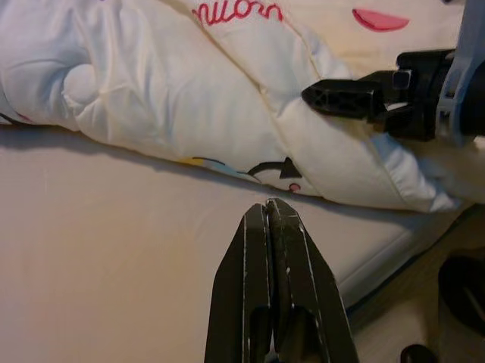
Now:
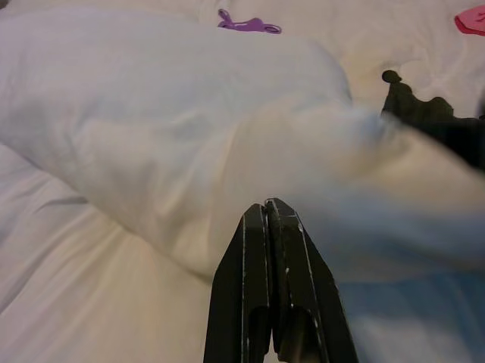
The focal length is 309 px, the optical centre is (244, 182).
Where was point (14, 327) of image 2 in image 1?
out of view
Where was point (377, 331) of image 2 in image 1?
hidden
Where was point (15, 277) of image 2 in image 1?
out of view
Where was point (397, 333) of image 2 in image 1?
hidden
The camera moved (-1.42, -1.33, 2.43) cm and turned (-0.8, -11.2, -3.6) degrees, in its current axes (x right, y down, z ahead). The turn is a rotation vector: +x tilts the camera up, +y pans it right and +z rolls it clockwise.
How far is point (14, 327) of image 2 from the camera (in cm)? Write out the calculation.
Match in image 1: out of view, so can't triangulate
Depth by eye ≈ 18.7 cm
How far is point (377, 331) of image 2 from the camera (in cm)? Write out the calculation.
Match in image 1: hidden, so can't triangulate
Depth by eye ≈ 16.2 cm
